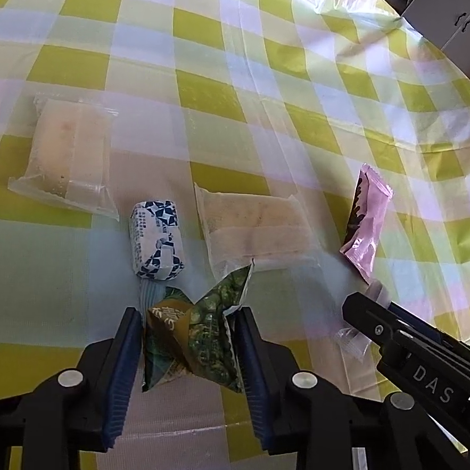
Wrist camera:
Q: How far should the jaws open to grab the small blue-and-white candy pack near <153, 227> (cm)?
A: 2.2cm
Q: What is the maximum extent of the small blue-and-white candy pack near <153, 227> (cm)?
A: 3.7cm
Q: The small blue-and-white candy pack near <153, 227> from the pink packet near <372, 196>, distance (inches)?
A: 6.8in
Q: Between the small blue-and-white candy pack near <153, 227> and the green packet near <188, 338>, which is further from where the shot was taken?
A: the small blue-and-white candy pack
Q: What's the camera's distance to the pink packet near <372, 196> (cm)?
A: 22.0cm
